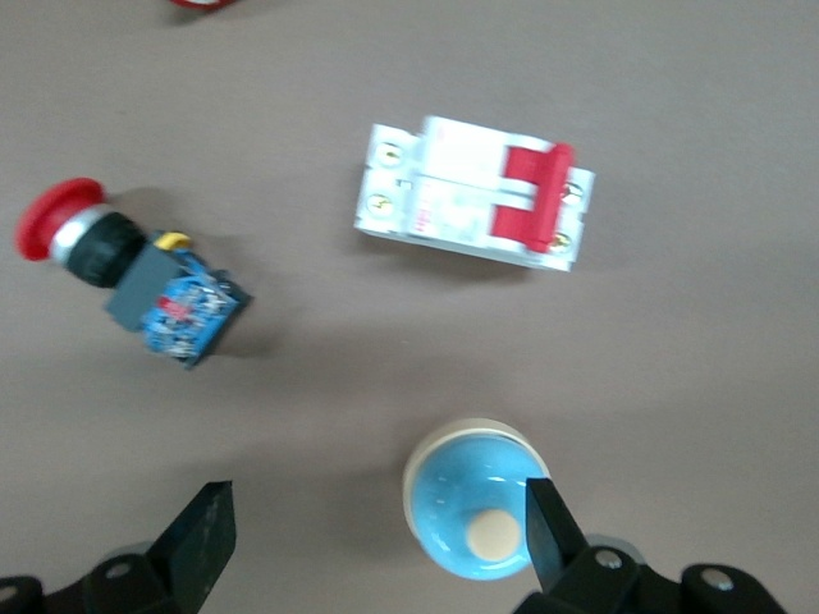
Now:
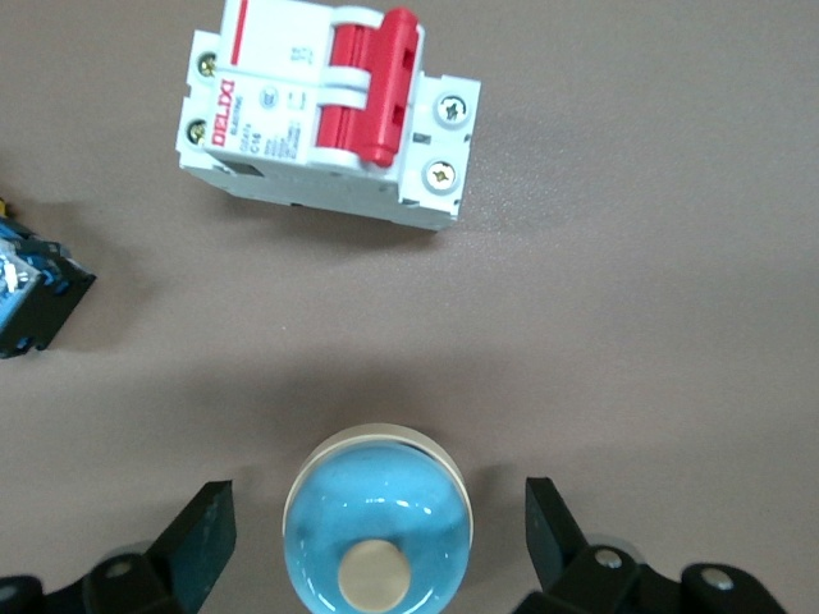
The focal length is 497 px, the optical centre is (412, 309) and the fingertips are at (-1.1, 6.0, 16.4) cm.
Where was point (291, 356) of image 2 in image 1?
[409, 364]
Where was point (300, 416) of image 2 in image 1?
[413, 408]
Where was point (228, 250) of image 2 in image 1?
[362, 278]
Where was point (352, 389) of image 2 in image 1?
[456, 390]
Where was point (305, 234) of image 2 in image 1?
[425, 267]
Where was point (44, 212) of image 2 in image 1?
[212, 244]
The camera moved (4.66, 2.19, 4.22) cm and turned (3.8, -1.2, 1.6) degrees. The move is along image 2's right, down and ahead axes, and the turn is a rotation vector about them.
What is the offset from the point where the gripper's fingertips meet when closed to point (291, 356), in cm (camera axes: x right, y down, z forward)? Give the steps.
In image 1: (409, 364)
Lens distortion: small
Without the rotation = (409, 364) rotated by (-3.8, 1.2, -1.6) degrees = (421, 398)
Shift in x = 421 - 291 = 130 px
Pixels from centre = 421 - 412 = 9 px
Depth = (focal length * move right - pixels from centre * move ahead) / shift = (497 * 4.66 - 9 * 4.22) / 130 = (2316.02 - 37.98) / 130 = 2278.04 / 130 = 17.5 cm
Right of the camera = (x - centre x) * depth / focal length = (291 - 412) * 17.5 / 497 = -4.3 cm
Down from the camera = (y - centre y) * depth / focal length = (356 - 309) * 17.5 / 497 = 1.7 cm
Offset = (right, down, depth) - fingertips = (-4.3, 1.7, 17.5) - (-1.1, 6.0, 16.4) = (-3.2, -4.3, 1.1) cm
Would closing now pinch that exact spot? no
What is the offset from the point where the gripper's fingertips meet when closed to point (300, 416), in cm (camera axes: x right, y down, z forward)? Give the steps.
In image 1: (413, 408)
Lens distortion: small
Without the rotation = (413, 408) rotated by (-3.8, 1.2, -1.6) degrees = (427, 443)
Shift in x = 427 - 300 = 127 px
Pixels from centre = 427 - 412 = 15 px
Depth = (focal length * move right - pixels from centre * move ahead) / shift = (497 * 4.66 - 15 * 4.22) / 127 = (2316.02 - 63.3) / 127 = 2252.72 / 127 = 17.7 cm
Right of the camera = (x - centre x) * depth / focal length = (300 - 412) * 17.7 / 497 = -4.0 cm
Down from the camera = (y - centre y) * depth / focal length = (416 - 309) * 17.7 / 497 = 3.8 cm
Offset = (right, down, depth) - fingertips = (-4.0, 3.8, 17.7) - (-1.1, 6.0, 16.4) = (-2.9, -2.2, 1.3) cm
Would closing now pinch that exact spot? no
